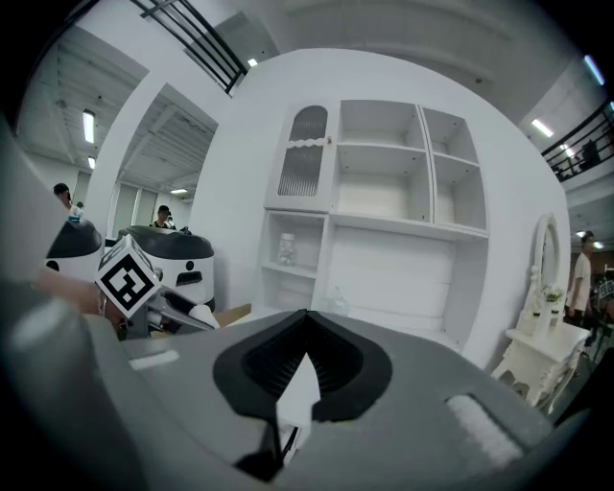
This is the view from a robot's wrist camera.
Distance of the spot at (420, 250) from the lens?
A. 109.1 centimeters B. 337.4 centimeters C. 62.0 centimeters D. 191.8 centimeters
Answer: C
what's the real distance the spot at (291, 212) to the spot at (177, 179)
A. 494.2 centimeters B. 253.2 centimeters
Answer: A
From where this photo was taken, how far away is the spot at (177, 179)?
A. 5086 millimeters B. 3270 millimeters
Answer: B
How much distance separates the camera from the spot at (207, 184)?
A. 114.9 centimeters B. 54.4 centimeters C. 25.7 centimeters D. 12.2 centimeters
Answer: A
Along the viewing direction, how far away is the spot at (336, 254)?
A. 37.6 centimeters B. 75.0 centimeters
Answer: B
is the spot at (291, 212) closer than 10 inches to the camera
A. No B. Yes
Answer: A
